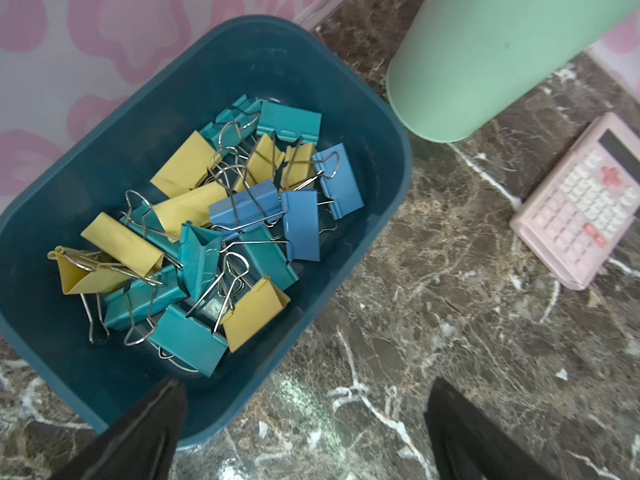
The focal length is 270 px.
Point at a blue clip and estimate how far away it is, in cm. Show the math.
Location: (292, 122)
Opposite edges: (259, 117), (319, 131)
Size in the image = √((319 - 259)² + (131 - 117)²) = 62 px
Actual size ≈ 5.1 cm
Distance = focal length · actual size / size in the image = 270 · 5.1 / 62 = 22.2 cm
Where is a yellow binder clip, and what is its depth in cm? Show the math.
Location: (180, 175)
Opposite edges: (164, 193), (209, 143)
Size in the image = √((209 - 164)² + (193 - 143)²) = 67 px
Actual size ≈ 5.0 cm
Distance = focal length · actual size / size in the image = 270 · 5.0 / 67 = 20.1 cm
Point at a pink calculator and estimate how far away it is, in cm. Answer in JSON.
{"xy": [575, 217], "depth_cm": 24.2}
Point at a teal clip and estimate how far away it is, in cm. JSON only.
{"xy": [169, 294], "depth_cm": 19.2}
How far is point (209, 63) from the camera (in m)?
0.192
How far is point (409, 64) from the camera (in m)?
0.223
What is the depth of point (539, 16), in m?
0.140
